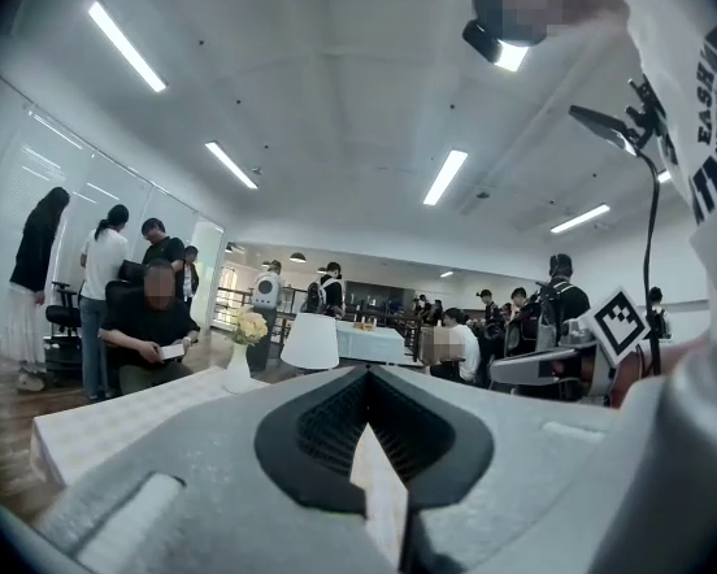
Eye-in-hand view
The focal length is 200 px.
<question>In terms of distance to the camera, which is greater: the surface at 287,221 or the surface at 370,274?</question>
<answer>The surface at 370,274, by depth.</answer>
<question>Please report the distance between the lens and the surface at 470,111. A rough figure will do.</question>
<answer>About 1.7 metres from the camera.</answer>
<question>In three-dimensional space, how far apart are the surface at 224,130 and the surface at 370,274? A rough figure will do.</question>
<answer>Estimated: 4.6 metres.</answer>
